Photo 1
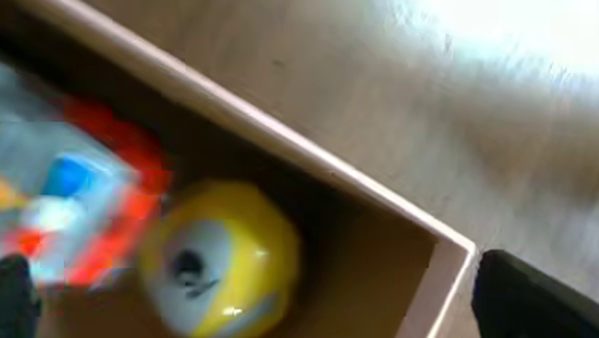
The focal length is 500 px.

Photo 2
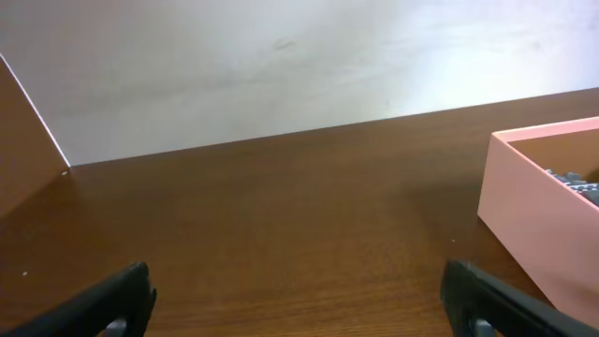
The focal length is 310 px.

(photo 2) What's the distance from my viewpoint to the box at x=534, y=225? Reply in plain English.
About 0.246m.
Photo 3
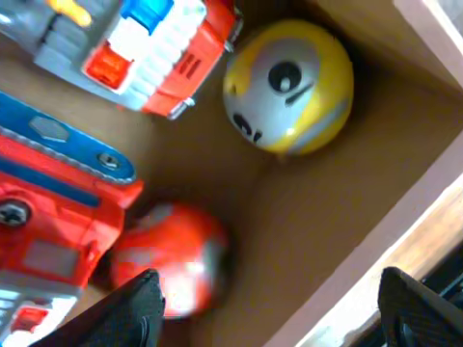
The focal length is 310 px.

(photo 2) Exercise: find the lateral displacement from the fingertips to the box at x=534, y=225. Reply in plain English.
Best guess: 0.191m right.
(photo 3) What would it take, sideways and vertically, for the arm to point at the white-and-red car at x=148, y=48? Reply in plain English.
0.033m left and 0.066m up in the gripper frame.
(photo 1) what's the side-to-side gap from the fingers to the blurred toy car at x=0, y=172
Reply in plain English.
Roughly 0.064m left for the blurred toy car at x=0, y=172.
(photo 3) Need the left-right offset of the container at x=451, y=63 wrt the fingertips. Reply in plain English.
That's 0.049m right.
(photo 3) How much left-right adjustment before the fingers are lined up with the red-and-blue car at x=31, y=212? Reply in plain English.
It comes to 0.087m left.
